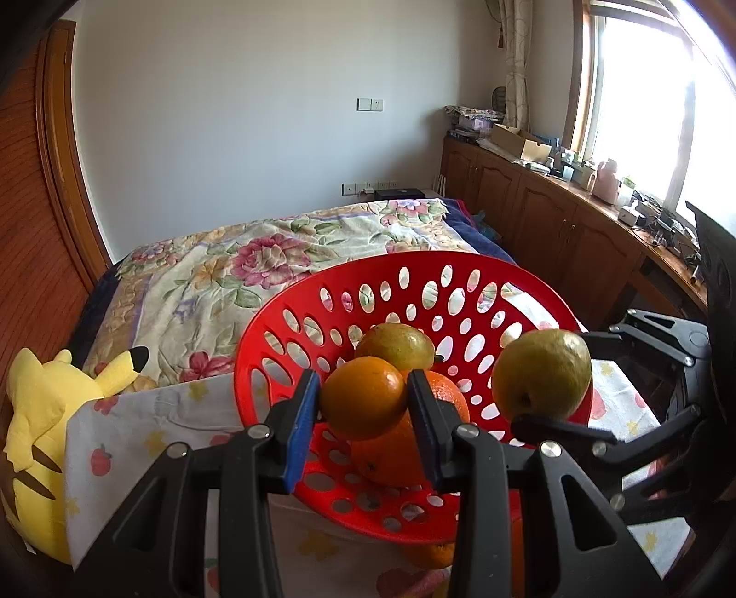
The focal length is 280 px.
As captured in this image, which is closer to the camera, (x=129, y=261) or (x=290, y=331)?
(x=290, y=331)

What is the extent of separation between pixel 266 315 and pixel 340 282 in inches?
3.15

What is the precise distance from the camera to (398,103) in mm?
1487

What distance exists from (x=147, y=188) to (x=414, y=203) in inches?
62.90

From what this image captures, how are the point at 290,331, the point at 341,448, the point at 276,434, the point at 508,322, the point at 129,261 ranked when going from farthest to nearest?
1. the point at 129,261
2. the point at 508,322
3. the point at 290,331
4. the point at 341,448
5. the point at 276,434

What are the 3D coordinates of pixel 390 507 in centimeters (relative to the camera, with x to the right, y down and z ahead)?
(1.4, 11.3, 12.9)

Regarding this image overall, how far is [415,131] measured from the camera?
1658mm

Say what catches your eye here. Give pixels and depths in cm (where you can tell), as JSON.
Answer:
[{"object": "green-brown pear", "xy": [396, 345], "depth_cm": 21.7}, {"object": "small orange", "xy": [364, 400], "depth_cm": 10.2}, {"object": "large green pear", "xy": [543, 373], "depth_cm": 10.9}, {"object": "red perforated basket", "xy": [414, 281], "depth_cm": 26.8}, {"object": "yellow plush toy", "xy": [42, 414]}]

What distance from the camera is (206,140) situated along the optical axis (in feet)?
4.111

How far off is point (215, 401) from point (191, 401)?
1.04 inches

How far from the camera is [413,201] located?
116.0 centimetres

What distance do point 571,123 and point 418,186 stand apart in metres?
1.232

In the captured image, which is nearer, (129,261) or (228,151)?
(129,261)

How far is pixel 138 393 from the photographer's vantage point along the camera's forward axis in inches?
8.47

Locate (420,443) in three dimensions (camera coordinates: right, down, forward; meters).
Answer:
(0.019, 0.047, 0.087)

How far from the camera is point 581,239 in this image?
99.9 cm

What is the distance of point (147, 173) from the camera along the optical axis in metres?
1.198

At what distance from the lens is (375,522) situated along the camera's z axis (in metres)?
0.103
